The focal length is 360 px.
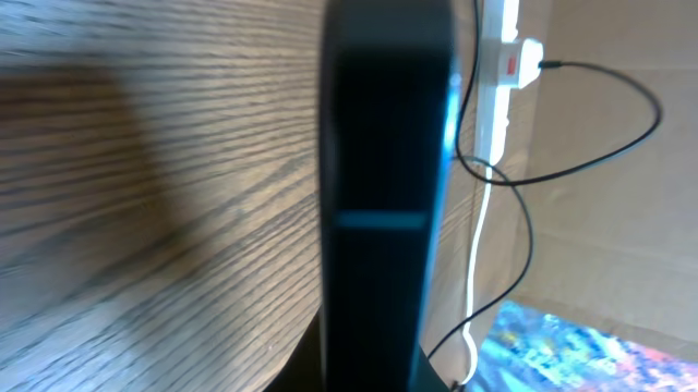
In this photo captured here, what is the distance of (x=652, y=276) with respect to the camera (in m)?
0.766

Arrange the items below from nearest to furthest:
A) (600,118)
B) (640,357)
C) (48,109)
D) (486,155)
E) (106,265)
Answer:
1. (48,109)
2. (106,265)
3. (486,155)
4. (600,118)
5. (640,357)

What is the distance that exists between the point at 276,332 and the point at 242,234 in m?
0.070

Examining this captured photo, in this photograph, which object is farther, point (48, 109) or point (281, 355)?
point (281, 355)

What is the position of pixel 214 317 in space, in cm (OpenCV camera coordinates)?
(-6.5, 5.8, 16.8)

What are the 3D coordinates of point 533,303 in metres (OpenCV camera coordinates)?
(0.485, 0.282, 0.929)

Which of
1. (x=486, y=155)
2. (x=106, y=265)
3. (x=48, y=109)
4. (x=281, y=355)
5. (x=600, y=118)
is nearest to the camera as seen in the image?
(x=48, y=109)

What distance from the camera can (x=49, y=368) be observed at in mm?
116

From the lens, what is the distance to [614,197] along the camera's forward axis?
0.762 meters

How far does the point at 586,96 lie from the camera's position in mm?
741

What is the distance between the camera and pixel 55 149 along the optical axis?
10.7 centimetres

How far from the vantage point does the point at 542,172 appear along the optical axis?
32.49 inches

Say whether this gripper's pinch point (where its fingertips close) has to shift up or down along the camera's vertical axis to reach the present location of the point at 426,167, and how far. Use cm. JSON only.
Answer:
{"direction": "up", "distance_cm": 3.7}

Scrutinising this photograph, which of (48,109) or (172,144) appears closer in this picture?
(48,109)

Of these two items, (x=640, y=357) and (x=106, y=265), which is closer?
(x=106, y=265)

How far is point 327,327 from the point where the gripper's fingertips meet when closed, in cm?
4.3

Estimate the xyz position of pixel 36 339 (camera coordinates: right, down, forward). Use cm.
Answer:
(-10.0, 4.5, 11.2)

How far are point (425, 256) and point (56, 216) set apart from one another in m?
0.119

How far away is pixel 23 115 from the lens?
0.100 metres

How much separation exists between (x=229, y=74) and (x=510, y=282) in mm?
964

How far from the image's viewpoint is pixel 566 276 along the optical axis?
0.864 metres

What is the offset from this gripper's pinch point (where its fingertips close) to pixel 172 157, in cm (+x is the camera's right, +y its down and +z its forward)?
(-6.8, -4.9, 4.2)

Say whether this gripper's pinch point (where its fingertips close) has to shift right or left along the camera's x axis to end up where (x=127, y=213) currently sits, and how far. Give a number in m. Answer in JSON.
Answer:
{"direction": "left", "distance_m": 0.080}

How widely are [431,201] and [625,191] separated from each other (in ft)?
2.983

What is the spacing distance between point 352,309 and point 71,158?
109 mm

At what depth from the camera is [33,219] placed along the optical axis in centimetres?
10.5

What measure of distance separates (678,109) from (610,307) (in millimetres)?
460
